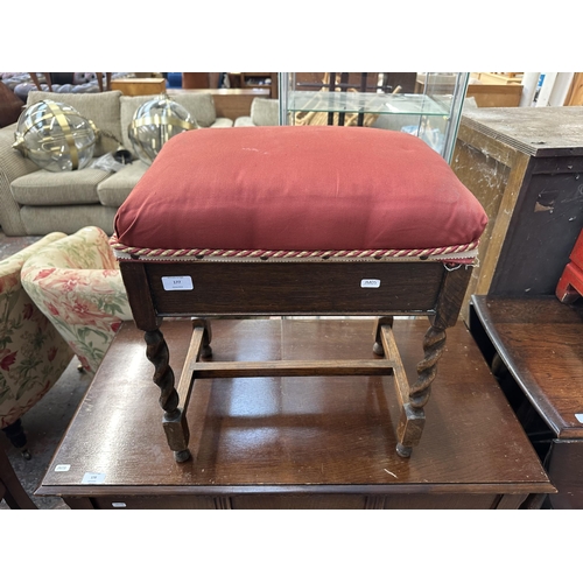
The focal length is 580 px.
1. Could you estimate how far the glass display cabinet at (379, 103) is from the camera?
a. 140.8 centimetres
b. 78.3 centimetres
a
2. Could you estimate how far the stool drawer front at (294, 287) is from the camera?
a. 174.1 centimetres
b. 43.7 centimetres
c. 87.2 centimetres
c
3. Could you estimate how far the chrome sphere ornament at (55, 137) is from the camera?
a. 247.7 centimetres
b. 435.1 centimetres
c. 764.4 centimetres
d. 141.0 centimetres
a
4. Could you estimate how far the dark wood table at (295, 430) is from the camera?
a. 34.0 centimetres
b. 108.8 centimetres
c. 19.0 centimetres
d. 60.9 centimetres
b
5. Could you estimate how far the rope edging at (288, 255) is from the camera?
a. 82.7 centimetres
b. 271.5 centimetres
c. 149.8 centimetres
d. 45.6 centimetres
a
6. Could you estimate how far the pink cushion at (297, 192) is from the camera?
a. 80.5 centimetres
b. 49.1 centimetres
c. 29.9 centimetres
a
